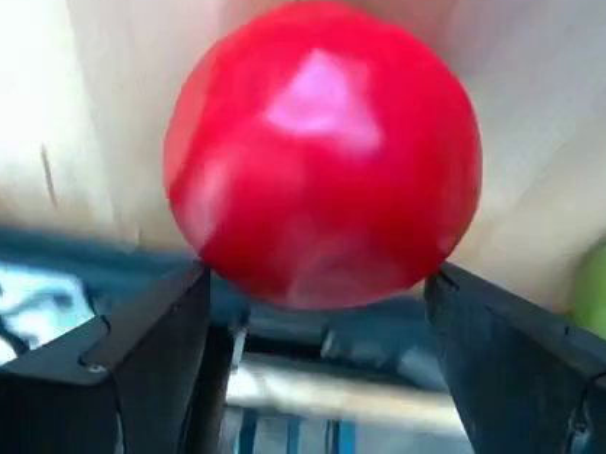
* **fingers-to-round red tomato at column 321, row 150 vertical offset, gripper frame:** Up 0.035 m
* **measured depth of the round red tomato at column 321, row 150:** 0.085 m
